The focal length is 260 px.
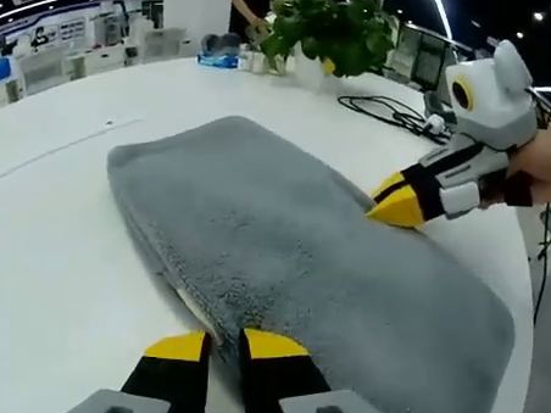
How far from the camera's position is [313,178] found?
220mm

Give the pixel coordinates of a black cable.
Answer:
[390, 113]

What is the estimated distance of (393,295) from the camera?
0.142 metres

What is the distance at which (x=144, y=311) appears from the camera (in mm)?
122

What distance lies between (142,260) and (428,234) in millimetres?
249

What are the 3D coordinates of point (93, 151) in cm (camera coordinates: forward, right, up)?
(24.2, -20.9, 6.7)

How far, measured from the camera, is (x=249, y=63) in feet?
2.263

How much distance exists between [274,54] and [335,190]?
0.488 m

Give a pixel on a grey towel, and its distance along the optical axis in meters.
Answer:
(305, 247), 0.159 meters

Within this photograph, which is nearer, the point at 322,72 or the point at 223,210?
the point at 223,210

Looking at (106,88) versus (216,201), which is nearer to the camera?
(216,201)

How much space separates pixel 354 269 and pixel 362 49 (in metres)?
0.546

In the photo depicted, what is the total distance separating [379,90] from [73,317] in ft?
3.443

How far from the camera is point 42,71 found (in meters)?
1.335

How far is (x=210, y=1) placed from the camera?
2.270 meters

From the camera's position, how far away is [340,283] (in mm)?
143

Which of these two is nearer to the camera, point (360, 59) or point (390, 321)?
point (390, 321)

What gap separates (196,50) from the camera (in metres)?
2.449

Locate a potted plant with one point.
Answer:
[330,28]

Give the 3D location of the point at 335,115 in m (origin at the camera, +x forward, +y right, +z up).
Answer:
(0.459, 0.118, 0.171)
